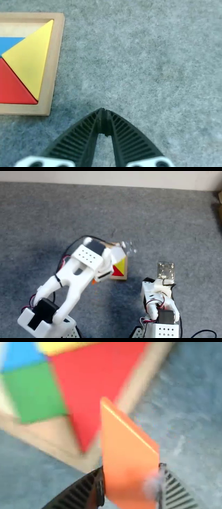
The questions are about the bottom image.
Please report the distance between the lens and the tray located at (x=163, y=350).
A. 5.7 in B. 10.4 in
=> A. 5.7 in
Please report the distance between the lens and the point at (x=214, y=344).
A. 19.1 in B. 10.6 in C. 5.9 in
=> C. 5.9 in
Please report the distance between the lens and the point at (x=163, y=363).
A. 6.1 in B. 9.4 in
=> A. 6.1 in
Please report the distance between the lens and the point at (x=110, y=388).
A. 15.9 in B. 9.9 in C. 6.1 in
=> C. 6.1 in
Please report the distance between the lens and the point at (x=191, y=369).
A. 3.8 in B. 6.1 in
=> B. 6.1 in
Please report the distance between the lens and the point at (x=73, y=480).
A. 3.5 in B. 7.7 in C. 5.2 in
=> B. 7.7 in
